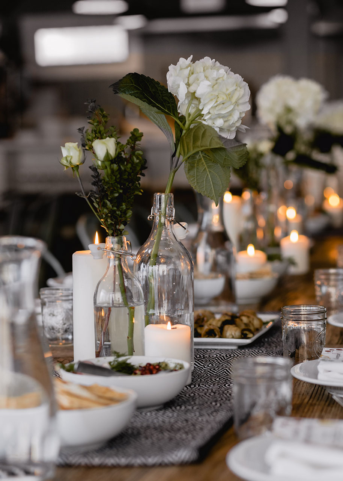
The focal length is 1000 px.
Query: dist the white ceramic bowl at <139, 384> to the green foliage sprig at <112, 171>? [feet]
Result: Approx. 1.1 feet.
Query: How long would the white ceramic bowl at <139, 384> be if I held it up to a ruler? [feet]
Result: Approx. 0.6 feet.
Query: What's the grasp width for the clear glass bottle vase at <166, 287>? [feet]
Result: Approx. 0.3 feet.
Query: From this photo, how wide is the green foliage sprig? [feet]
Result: Approx. 0.3 feet.
